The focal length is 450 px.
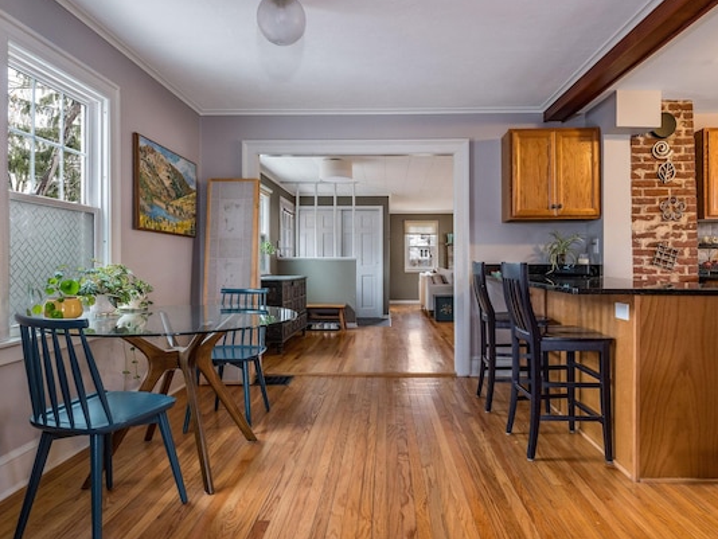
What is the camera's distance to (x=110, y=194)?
286 cm

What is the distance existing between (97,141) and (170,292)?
50.3 inches

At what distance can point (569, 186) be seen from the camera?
3.64 meters

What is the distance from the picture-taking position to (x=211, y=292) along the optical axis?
396cm

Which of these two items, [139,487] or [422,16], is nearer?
[139,487]

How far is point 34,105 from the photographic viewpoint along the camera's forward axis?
236cm

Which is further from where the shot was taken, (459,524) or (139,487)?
(139,487)

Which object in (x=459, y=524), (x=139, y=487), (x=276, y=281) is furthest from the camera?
(x=276, y=281)

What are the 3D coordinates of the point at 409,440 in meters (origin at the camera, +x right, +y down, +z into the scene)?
(0.30, 1.00, 2.63)

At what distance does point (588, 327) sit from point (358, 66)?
2.33 metres

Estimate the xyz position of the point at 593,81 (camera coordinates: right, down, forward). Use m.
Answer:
(1.66, -1.33, 3.07)

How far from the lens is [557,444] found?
2553 mm

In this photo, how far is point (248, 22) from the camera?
2.62 metres

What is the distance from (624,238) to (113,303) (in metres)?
3.67

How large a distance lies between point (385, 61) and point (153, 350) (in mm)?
2351

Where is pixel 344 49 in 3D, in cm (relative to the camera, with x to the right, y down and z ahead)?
(-9, -145, 292)

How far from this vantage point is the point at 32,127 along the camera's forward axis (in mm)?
2344

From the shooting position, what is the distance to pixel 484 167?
405 centimetres

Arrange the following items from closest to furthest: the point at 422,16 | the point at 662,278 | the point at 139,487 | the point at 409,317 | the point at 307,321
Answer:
the point at 139,487 → the point at 422,16 → the point at 662,278 → the point at 307,321 → the point at 409,317

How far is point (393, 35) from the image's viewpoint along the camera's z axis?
2.73m

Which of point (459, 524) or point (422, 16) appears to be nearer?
point (459, 524)

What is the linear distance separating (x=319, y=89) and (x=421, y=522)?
10.2 ft

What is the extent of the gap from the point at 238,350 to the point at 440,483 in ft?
4.86
